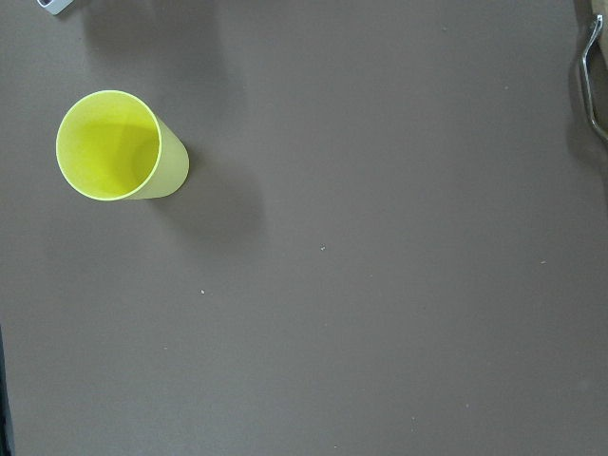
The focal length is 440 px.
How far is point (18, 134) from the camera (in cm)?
38.8
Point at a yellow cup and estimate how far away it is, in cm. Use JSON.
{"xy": [119, 144], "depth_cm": 35.4}
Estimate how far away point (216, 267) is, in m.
0.367
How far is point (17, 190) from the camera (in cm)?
38.6
